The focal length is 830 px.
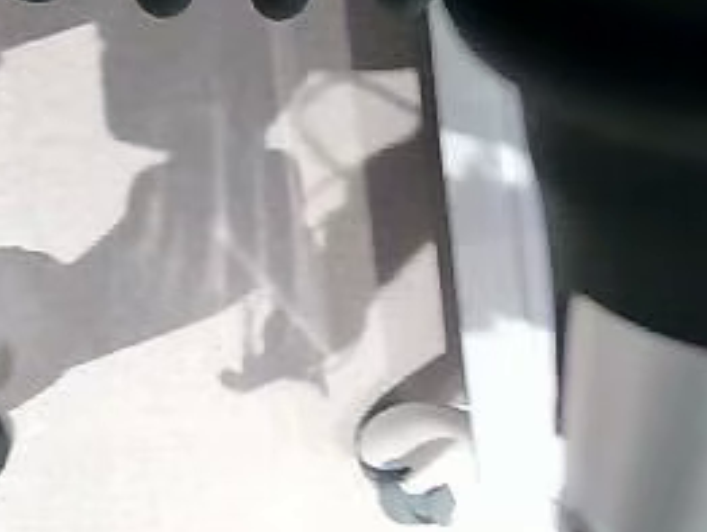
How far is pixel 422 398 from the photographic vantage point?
0.833 m

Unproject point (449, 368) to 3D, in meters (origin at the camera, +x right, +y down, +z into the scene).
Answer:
(0.089, 0.100, 0.841)

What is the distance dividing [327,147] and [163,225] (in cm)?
16.5

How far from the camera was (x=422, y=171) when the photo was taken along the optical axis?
30.93 inches

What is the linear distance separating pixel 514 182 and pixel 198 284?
279 millimetres

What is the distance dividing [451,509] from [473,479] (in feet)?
0.115

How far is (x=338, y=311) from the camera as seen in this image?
30.48 inches

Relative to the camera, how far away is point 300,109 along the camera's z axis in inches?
28.31

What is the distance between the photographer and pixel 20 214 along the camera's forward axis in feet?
2.054

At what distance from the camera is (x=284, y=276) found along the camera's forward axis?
74.3cm

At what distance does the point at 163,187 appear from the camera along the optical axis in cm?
67.6

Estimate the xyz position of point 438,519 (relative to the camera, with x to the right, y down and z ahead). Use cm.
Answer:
(6.6, 21.2, 72.7)

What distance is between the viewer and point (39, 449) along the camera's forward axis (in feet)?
2.174

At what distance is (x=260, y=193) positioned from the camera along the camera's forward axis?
71.7 centimetres

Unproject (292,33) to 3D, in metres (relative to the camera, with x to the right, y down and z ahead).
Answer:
(-0.053, -0.201, 0.705)

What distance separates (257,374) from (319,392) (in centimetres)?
6.7

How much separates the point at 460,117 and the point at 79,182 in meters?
0.303

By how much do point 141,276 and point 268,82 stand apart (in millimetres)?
200
